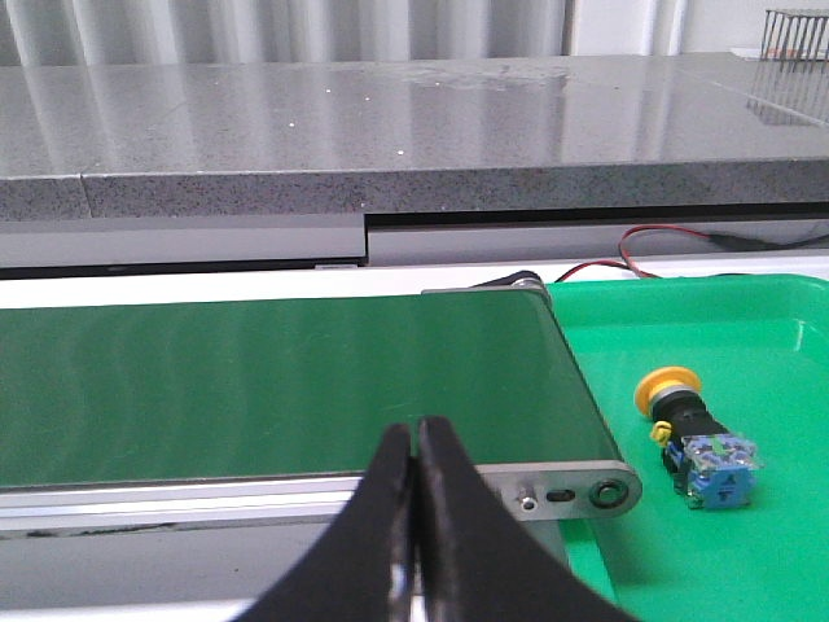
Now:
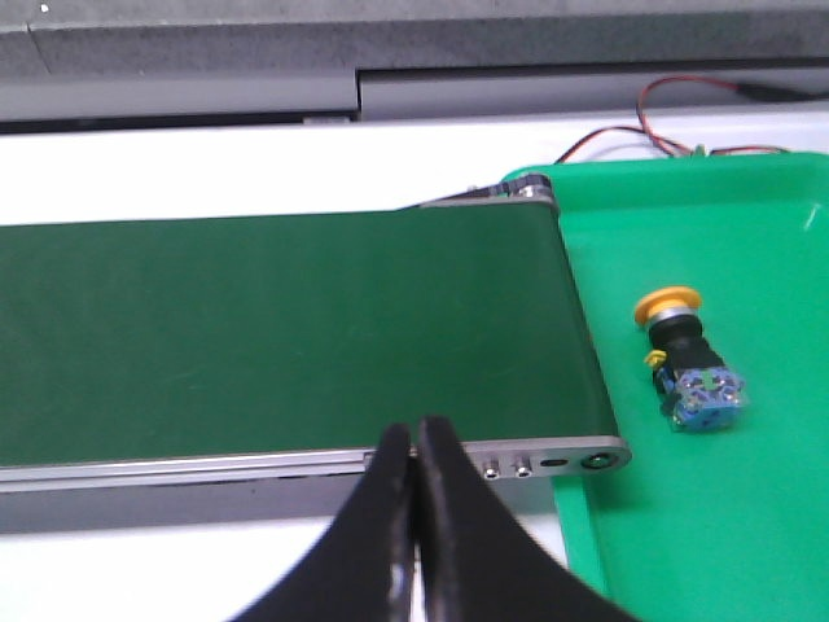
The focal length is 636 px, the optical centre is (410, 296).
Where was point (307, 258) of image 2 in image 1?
[311, 329]
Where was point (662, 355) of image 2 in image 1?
[667, 426]
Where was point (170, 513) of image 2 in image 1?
[143, 583]
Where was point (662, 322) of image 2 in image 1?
[663, 399]
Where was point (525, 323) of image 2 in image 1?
[522, 375]
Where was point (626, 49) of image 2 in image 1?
[602, 197]
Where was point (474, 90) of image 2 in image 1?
[470, 237]
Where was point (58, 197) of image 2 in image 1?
hidden
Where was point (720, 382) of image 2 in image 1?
[731, 449]
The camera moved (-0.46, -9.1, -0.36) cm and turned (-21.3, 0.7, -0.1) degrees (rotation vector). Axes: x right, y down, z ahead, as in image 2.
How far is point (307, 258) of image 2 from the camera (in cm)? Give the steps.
Same point in image 1: (311, 329)
Lens distortion: small
Without the rotation = (311, 329) rotated by (21.3, -0.7, 0.1) degrees = (298, 85)
Shift in y = 85 − 258 = -173 px
Pixels from centre = 85 − 296 = -211 px
Depth = (focal length × move down − pixels from centre × move ahead) / shift = (636 × (-9.1) − (-211) × (-0.36)) / (-173) = (-5787.6 − 75.96) / (-173) = -5863.56 / (-173) = 33.9 cm
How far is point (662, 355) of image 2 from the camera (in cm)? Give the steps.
Same point in image 1: (667, 426)
Lens distortion: small
Without the rotation = (667, 426) rotated by (21.3, -0.7, 0.1) degrees = (656, 187)
Shift in y = 187 − 355 = -168 px
Pixels from centre = 187 − 296 = -109 px
Depth = (focal length × move down − pixels from centre × move ahead) / shift = (636 × (-9.1) − (-109) × (-0.36)) / (-168) = (-5787.6 − 39.24) / (-168) = -5826.84 / (-168) = 34.7 cm
